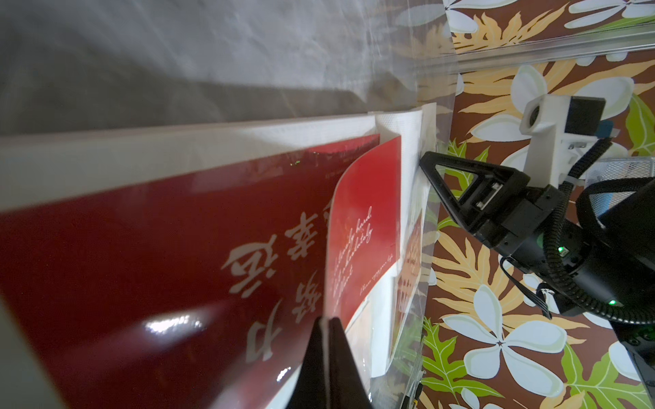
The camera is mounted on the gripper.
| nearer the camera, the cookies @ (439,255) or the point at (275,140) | cookies not visible |
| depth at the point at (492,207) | 0.214 metres |
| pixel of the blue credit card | not visible |
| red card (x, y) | (365,227) |
